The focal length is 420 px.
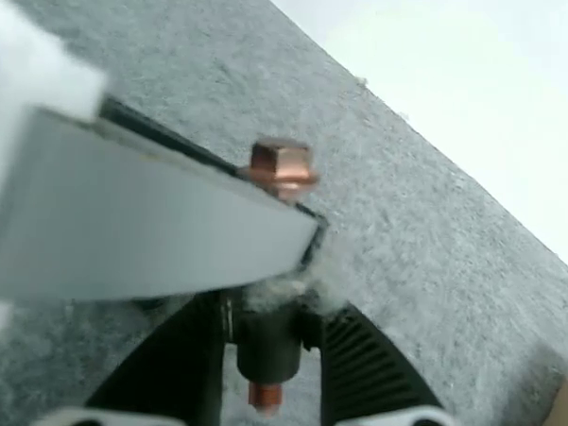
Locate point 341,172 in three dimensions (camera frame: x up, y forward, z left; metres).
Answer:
(0.034, 0.351, -0.048)

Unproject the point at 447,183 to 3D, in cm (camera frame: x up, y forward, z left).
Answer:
(2.9, 42.0, -16.3)

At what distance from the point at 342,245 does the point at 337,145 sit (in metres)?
0.117

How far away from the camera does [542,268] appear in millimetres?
395

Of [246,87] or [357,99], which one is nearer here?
[246,87]

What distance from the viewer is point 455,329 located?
0.288m

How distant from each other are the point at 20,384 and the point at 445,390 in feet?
0.714

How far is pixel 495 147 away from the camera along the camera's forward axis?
0.430m

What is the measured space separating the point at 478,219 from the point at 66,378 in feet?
1.174

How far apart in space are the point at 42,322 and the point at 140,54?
225 mm

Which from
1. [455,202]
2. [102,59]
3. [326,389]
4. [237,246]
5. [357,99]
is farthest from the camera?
[357,99]

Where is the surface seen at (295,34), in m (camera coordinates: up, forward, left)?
(0.208, 0.494, -0.013)

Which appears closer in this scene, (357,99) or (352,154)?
(352,154)

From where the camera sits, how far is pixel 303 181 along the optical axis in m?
0.098

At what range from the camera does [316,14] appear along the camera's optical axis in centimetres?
49.8

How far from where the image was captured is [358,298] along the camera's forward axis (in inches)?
10.53

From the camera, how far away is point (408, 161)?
1.362ft

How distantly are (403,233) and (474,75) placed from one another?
20.1 centimetres

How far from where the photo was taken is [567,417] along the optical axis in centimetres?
24.8

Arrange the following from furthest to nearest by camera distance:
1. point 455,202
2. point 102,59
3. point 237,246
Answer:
1. point 455,202
2. point 102,59
3. point 237,246

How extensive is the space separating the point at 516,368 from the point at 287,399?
0.588 feet

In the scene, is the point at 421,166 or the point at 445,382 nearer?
the point at 445,382

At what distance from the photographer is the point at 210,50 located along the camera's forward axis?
0.386 meters
